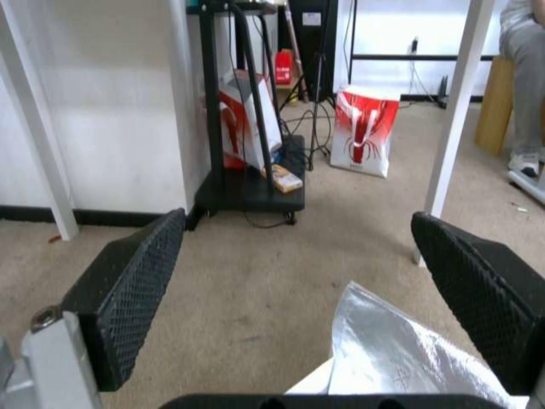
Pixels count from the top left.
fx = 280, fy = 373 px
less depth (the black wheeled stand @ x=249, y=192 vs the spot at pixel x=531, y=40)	the black wheeled stand @ x=249, y=192
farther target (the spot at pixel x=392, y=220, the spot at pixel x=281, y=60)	the spot at pixel x=281, y=60
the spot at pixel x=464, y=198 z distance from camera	126.2 cm
